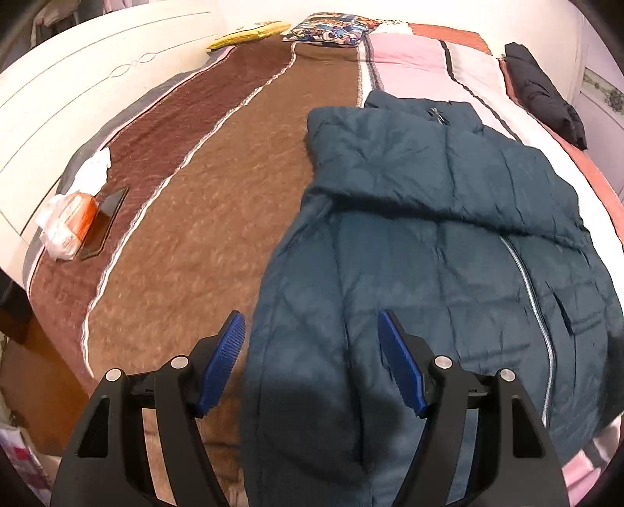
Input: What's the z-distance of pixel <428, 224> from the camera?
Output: Looks like 217 millimetres.
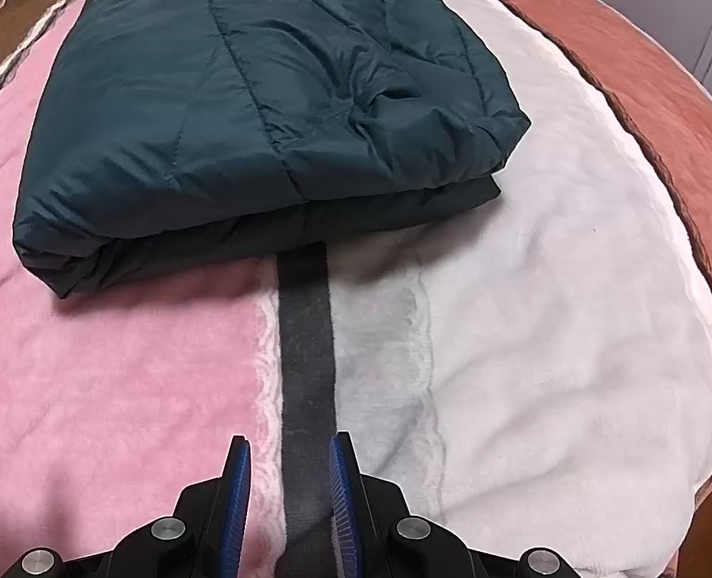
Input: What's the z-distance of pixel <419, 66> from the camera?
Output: Looks like 258 millimetres.
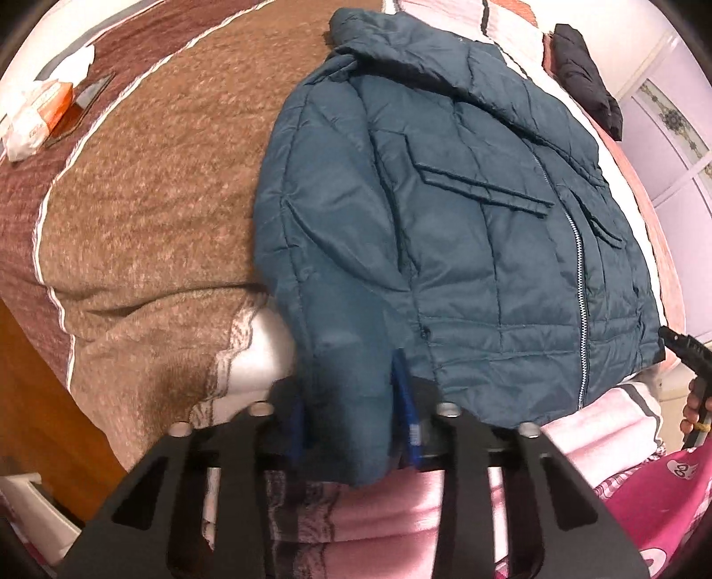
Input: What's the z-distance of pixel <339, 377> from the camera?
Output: Looks like 95 millimetres.
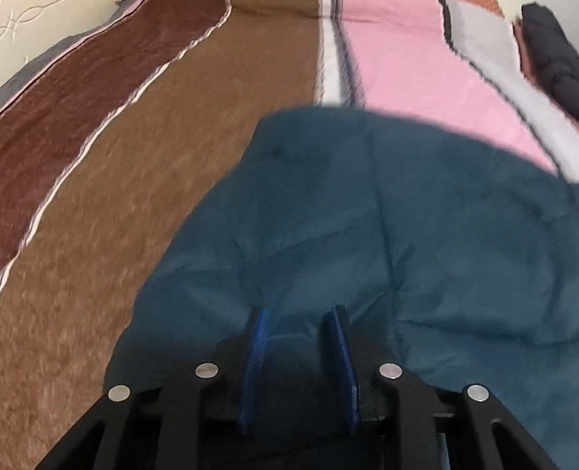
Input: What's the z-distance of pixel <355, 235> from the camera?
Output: Looks like 154 millimetres.
